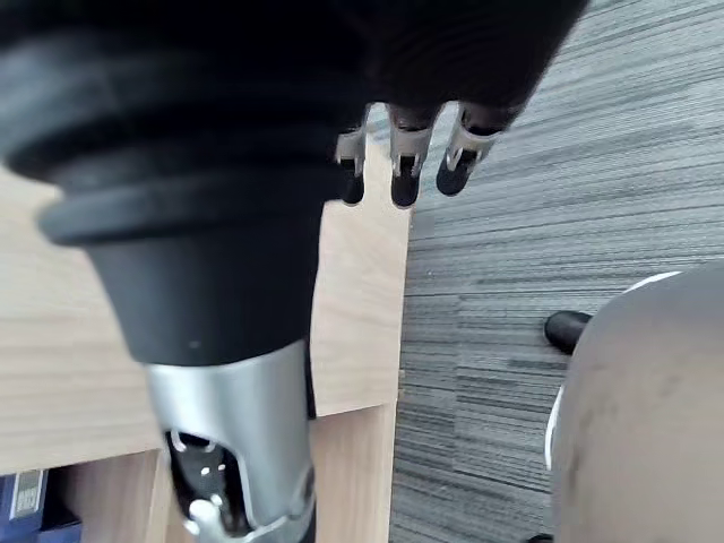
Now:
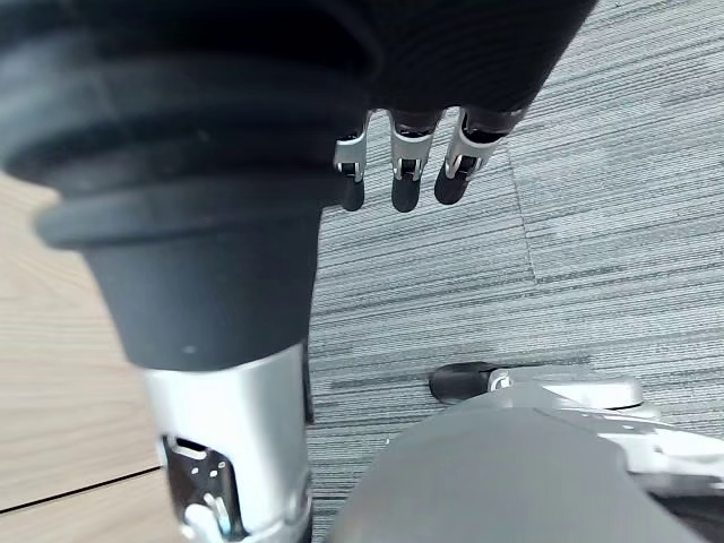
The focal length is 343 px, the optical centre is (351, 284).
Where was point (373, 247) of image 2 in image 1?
[578, 204]
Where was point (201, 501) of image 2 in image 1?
on the gripper
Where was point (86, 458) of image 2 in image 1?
hidden
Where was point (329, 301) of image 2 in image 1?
[510, 265]
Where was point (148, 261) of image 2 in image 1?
on the gripper
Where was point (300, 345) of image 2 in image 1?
on the gripper
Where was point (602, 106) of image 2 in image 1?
out of view
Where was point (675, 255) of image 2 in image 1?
out of view
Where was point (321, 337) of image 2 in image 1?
[497, 305]
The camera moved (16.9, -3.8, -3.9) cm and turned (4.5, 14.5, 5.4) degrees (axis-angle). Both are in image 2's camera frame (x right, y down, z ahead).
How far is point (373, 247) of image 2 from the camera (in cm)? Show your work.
Same point in image 1: (578, 204)
Lens distortion: small
Corrected for the turn = (578, 204) rotated by (-4.5, -14.5, -5.4) degrees = (461, 225)
Parallax in x = 461 - 373 = 88 px
Pixels from centre = 461 - 351 = 110 px
Depth = (focal length × move right - pixels from centre × move ahead) / parallax = (343 × 16.9 - 110 × (-3.9)) / 88 = (5796.7 - (-429)) / 88 = 6225.7 / 88 = 70.7 cm
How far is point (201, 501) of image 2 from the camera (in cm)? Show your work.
Same point in image 1: it moves with the camera, so can't triangulate
Depth ≈ 6.5 cm
